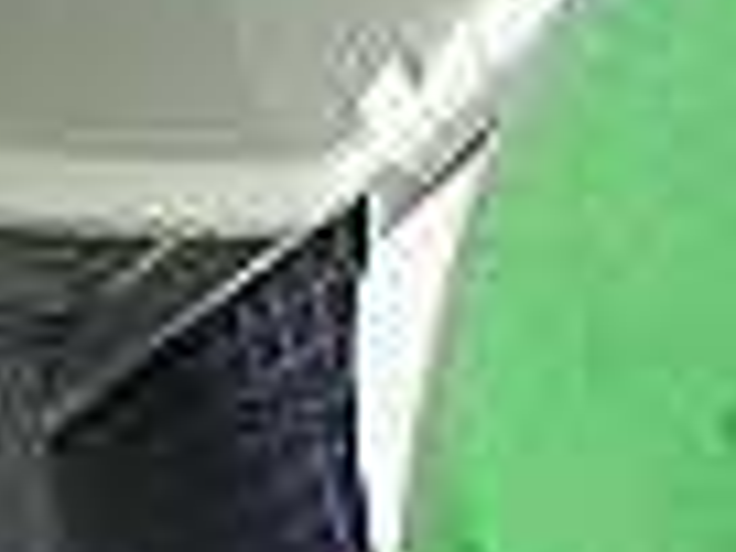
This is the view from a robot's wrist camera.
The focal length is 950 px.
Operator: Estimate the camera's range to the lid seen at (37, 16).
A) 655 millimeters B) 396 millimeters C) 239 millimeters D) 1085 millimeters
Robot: C
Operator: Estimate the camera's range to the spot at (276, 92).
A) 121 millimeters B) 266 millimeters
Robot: B
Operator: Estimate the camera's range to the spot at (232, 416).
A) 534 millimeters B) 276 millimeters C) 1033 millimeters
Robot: C
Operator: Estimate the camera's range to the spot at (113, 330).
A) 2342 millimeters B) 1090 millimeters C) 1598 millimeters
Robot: B
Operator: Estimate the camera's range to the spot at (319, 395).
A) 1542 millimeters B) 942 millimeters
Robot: B
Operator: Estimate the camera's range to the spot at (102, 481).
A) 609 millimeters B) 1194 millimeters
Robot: B
